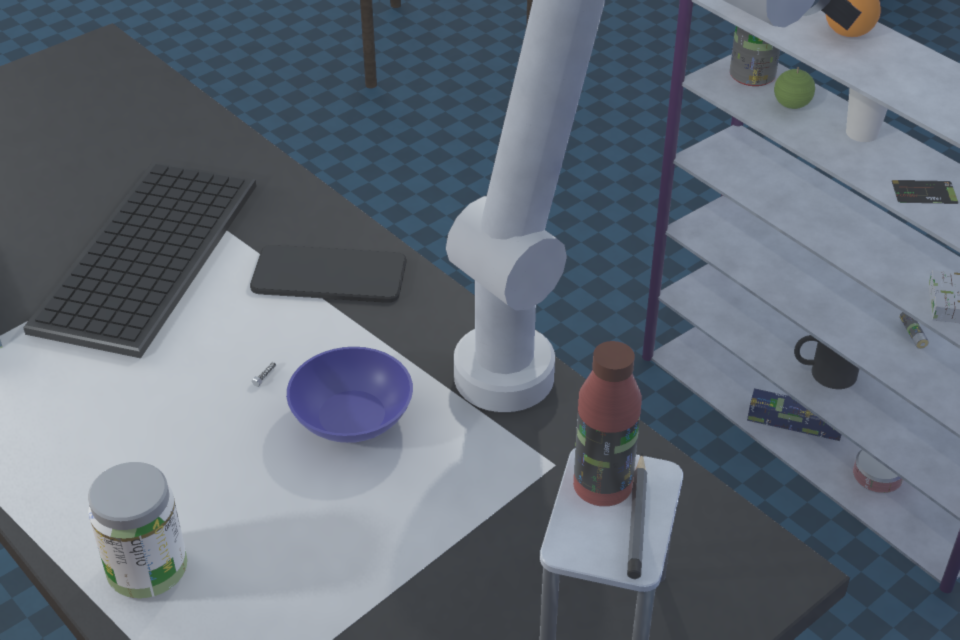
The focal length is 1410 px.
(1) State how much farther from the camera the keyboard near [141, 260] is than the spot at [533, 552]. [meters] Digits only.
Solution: 0.27
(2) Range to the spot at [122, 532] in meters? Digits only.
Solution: 1.14
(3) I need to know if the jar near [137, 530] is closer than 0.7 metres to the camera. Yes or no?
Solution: No
